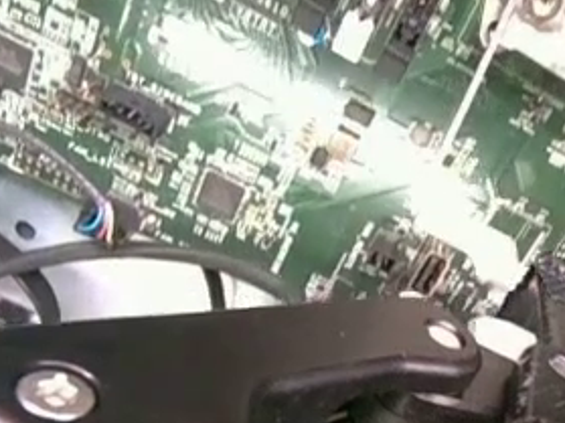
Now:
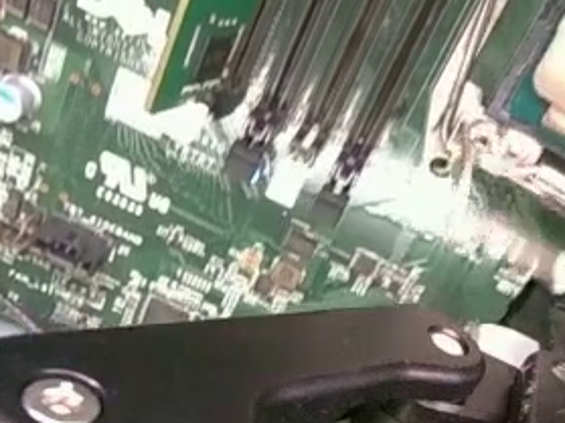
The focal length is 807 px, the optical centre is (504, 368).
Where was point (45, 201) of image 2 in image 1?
[107, 68]
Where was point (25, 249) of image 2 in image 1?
[86, 118]
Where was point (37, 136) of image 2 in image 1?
out of view
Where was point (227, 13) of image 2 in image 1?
out of view
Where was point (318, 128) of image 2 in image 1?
out of view
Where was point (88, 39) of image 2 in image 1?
out of view
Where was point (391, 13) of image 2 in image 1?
out of view
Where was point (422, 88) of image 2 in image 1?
out of view
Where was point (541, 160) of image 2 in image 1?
out of view
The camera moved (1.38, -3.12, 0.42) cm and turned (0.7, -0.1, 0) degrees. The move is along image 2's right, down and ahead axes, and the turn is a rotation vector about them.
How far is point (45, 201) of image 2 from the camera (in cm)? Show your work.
In image 1: (107, 68)
Lens distortion: too large to triangulate
Depth ≈ 19.5 cm
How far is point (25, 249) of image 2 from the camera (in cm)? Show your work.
In image 1: (86, 118)
Lens distortion: too large to triangulate
Depth ≈ 20.1 cm
